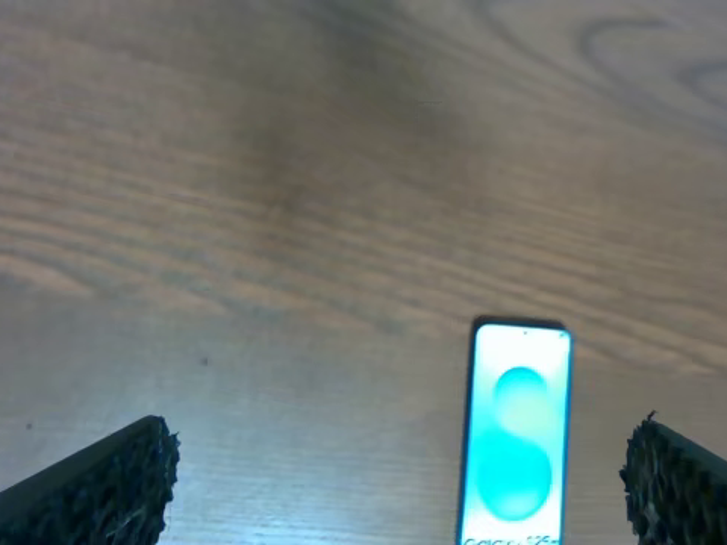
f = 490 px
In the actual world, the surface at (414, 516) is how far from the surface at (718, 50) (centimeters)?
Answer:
Approximately 46 centimeters
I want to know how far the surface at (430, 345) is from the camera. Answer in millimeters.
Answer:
Approximately 326 millimeters
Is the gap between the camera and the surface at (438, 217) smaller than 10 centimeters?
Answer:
No
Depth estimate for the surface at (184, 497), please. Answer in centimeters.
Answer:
Approximately 29 centimeters
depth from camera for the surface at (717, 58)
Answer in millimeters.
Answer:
Approximately 406 millimeters
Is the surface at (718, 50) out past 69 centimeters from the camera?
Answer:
No
